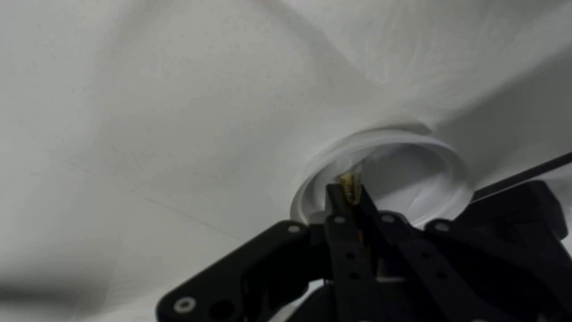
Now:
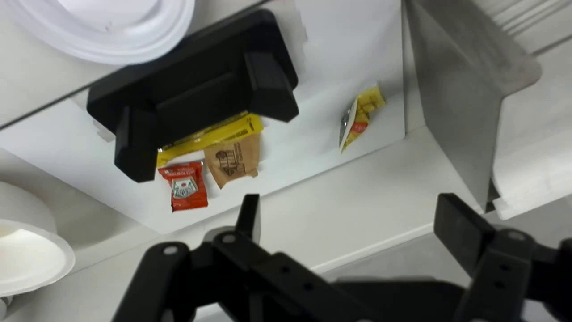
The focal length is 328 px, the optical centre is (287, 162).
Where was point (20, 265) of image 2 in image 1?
out of view
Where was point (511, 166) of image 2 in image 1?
out of view
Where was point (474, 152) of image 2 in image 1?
out of view
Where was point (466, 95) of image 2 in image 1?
out of view
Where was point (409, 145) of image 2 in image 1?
out of view
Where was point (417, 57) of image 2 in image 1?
out of view
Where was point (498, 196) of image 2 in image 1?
out of view
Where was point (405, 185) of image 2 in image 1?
out of view
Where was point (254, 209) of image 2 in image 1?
on the gripper
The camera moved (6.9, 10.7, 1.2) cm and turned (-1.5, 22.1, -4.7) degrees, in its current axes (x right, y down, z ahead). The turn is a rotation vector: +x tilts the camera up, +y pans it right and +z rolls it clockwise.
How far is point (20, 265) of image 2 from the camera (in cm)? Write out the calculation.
Same point in image 1: out of view, so can't triangulate
Estimated depth ~ 29.9 cm
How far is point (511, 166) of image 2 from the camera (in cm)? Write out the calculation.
Same point in image 1: out of view, so can't triangulate
Estimated depth ~ 23.1 cm
